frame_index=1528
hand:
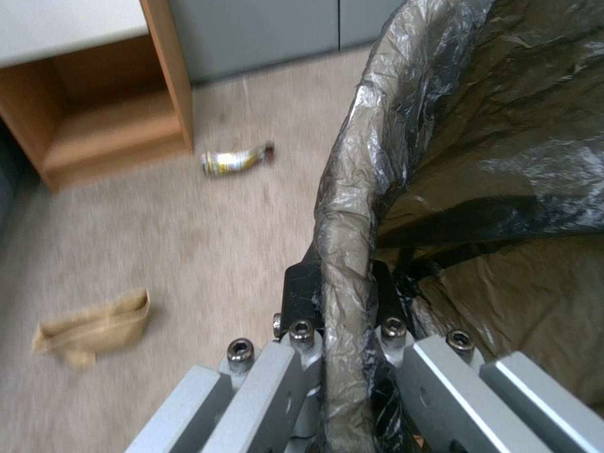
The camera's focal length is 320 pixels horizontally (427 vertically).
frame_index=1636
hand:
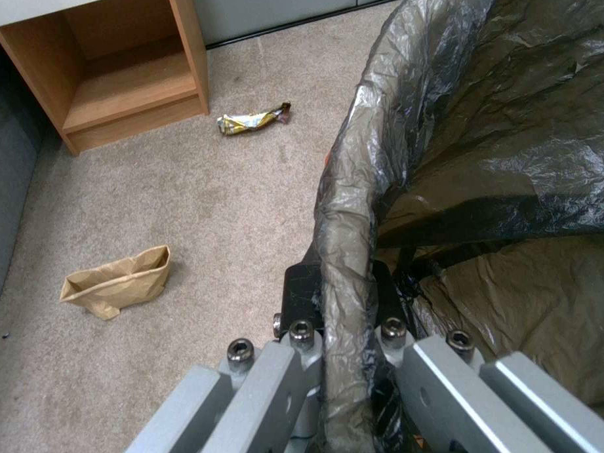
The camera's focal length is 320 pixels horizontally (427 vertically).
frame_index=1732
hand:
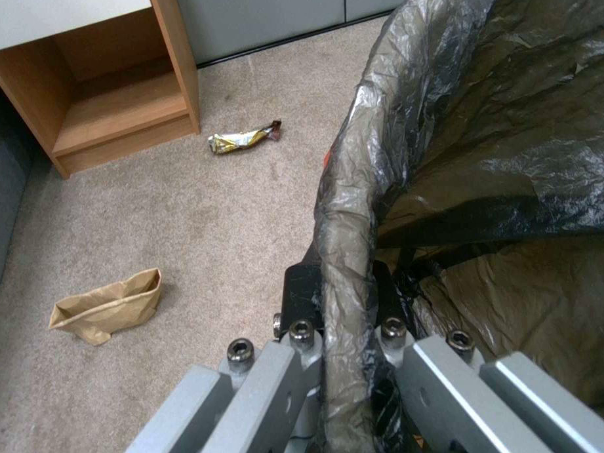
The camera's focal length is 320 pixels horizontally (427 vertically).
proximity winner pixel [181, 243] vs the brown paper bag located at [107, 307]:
The brown paper bag located at [107, 307].
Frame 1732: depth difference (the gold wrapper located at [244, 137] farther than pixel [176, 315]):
0.245m.
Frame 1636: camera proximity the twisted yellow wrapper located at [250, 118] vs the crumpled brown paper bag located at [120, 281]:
The crumpled brown paper bag.
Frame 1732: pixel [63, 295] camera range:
0.740m.
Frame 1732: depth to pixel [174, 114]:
0.956m.
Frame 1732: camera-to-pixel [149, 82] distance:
1.057m.
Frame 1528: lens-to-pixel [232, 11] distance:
1.095m.
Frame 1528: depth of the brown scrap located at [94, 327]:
0.619m.
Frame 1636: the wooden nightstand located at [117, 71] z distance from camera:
1.057m.
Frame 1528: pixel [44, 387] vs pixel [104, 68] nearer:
Pixel [44, 387].
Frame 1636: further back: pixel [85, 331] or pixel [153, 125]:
Pixel [153, 125].
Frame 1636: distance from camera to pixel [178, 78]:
0.992m.
